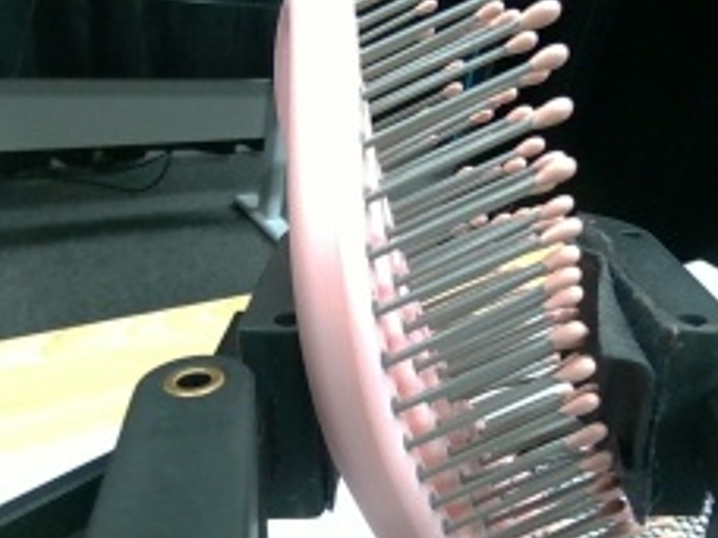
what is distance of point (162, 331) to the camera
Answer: 1.2 ft
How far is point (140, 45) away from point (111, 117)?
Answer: 1.2 ft
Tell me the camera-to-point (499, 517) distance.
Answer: 0.3 ft
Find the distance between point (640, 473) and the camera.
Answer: 0.3 ft
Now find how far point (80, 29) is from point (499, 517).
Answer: 6.3 ft
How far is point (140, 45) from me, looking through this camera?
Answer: 6.1 ft
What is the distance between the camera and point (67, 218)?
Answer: 5.9 ft
